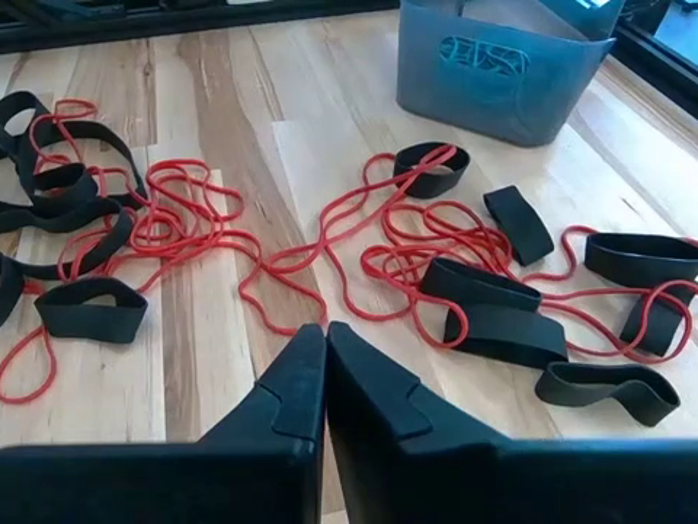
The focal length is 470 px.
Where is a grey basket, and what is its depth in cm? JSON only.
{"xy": [493, 77], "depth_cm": 31.8}
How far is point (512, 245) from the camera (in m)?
0.270
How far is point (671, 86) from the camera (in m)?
0.375
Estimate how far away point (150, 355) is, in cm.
24.1
